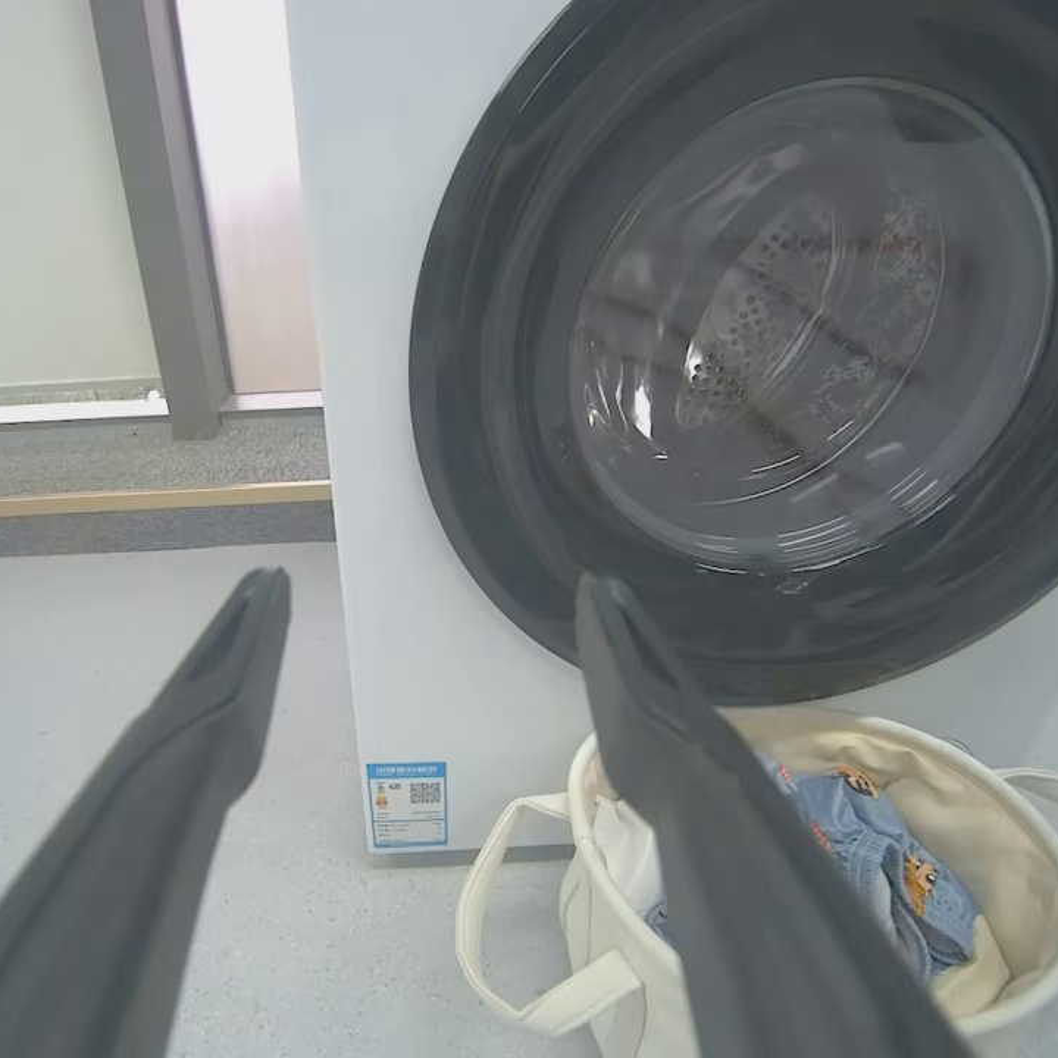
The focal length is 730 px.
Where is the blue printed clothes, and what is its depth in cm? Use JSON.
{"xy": [873, 858], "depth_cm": 44.6}
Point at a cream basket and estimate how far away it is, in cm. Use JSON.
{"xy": [1029, 882], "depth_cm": 45.7}
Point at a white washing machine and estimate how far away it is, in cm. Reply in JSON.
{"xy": [397, 443], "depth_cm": 48.3}
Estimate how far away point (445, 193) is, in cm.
38.7
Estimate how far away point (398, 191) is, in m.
0.409
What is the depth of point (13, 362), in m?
1.394
